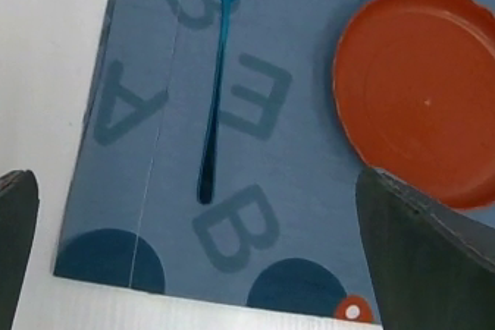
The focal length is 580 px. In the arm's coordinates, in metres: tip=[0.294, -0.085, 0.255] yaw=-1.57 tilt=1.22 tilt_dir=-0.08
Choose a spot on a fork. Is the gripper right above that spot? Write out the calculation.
Fork: pixel (219, 59)
Where the gripper would land: (121, 263)
Gap right in the image ≈ 0.064 m
Gap up in the image ≈ 0.146 m
Image right, in the arm's axes = (cos(yaw), sin(yaw)) = (cos(-1.57), sin(-1.57)) = (0.001, -1.000)
Image up, in the arm's axes = (-sin(yaw), cos(yaw)) = (1.000, 0.001)
Move = gap right × image right + gap up × image up = 0.064 × (0.001, -1.000) + 0.146 × (1.000, 0.001) = (0.146, -0.064) m
Goal = tip + move = (0.294, -0.085) + (0.146, -0.064) = (0.440, -0.149) m
Length of the move = √(0.146² + (-0.064)²) = 0.159 m
Lined up (within 0.02 m)? 0.159 ≥ 0.02, so no
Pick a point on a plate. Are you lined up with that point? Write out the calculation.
Plate: pixel (435, 93)
Where the gripper would land: (121, 263)
Gap right in the image ≈ 0.235 m
Gap up in the image ≈ 0.131 m
Image right, in the arm's axes = (cos(yaw), sin(yaw)) = (cos(-1.57), sin(-1.57)) = (0.001, -1.000)
Image up, in the arm's axes = (-sin(yaw), cos(yaw)) = (1.000, 0.001)
Move = gap right × image right + gap up × image up = 0.235 × (0.001, -1.000) + 0.131 × (1.000, 0.001) = (0.131, -0.235) m
Goal = tip + move = (0.294, -0.085) + (0.131, -0.235) = (0.425, -0.320) m
Length of the move = √(0.131² + (-0.235)²) = 0.269 m
Lined up (within 0.02 m)? 0.269 ≥ 0.02, so no
